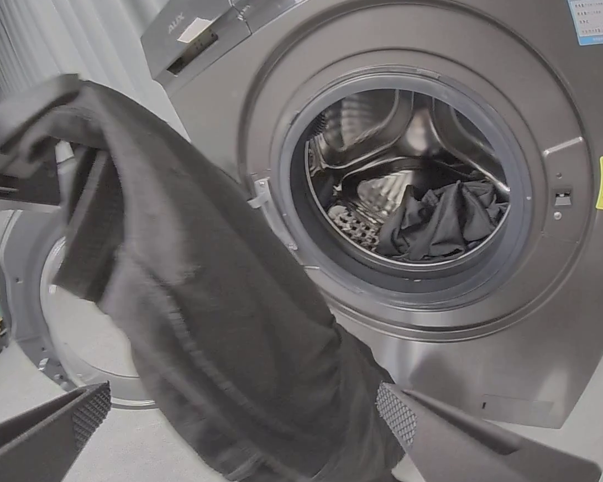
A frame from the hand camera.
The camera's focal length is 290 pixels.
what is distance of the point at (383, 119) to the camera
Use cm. roughly 56.2cm
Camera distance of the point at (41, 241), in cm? roughly 28.3cm
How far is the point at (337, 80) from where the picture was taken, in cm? roughly 28.9cm
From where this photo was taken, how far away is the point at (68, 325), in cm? roughly 32.5cm
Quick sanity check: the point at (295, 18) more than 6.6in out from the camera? yes
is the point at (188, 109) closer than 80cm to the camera yes
